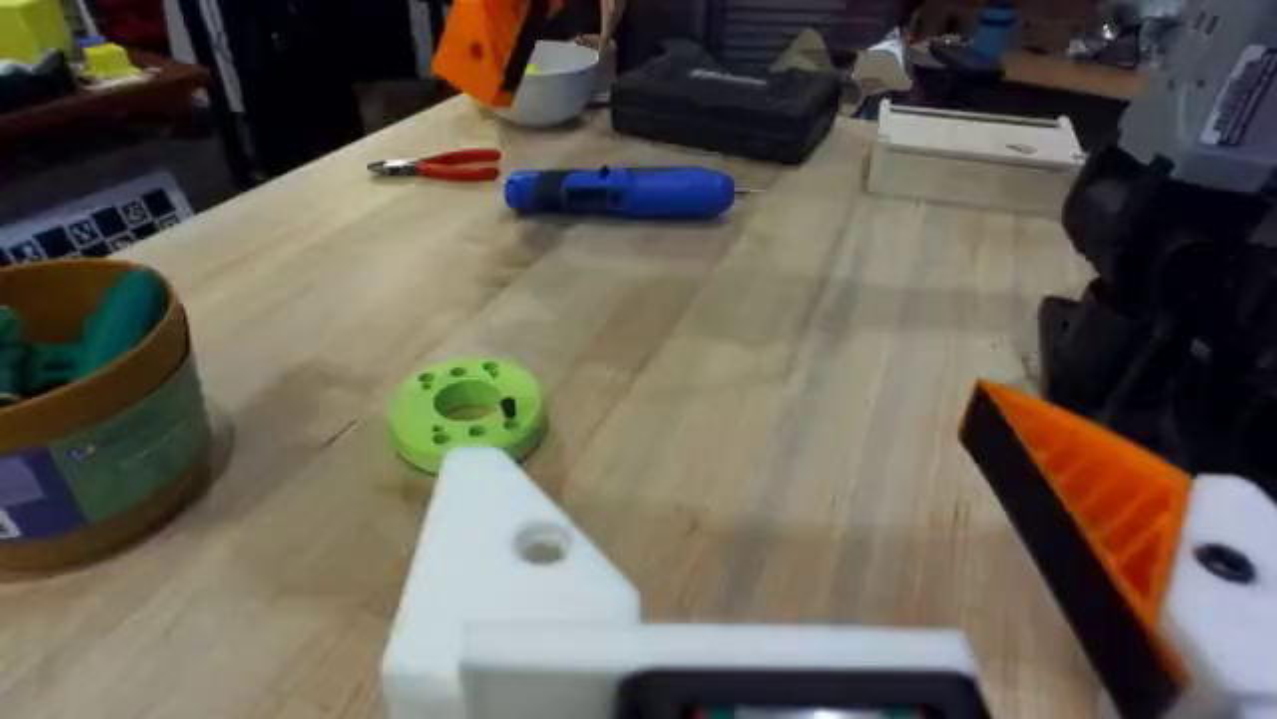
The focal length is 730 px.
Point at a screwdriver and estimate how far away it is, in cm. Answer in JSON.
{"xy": [621, 194], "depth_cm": 64.1}
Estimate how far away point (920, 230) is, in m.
0.663
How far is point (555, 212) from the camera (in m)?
0.667
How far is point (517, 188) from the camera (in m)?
0.648
